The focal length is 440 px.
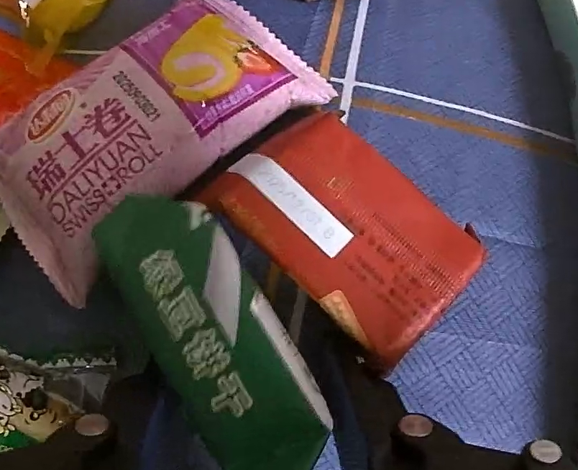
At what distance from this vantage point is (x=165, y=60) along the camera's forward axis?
113 mm

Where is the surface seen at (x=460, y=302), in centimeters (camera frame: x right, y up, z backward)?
(5.3, -2.1, -12.7)

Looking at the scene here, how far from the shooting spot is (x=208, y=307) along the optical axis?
0.276ft

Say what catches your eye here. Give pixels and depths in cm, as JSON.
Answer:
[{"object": "green packet", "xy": [219, 345], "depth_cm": 8.2}]

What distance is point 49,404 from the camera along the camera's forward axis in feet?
0.339

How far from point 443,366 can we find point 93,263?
0.104 metres

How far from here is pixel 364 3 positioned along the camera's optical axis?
15.8 centimetres

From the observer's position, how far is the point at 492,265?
12.9 cm

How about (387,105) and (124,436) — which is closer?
(124,436)

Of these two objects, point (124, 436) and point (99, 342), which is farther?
point (99, 342)

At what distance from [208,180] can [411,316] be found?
2.69 inches

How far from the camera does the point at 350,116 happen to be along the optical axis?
14.4 centimetres

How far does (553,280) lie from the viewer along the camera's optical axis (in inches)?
5.00

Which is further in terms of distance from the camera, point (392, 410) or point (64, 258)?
point (64, 258)

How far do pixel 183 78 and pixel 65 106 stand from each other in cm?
3.4

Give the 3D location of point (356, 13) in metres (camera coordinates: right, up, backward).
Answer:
(0.028, 0.086, -0.156)

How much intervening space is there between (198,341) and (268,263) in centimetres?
5.2

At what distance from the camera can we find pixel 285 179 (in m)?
0.112
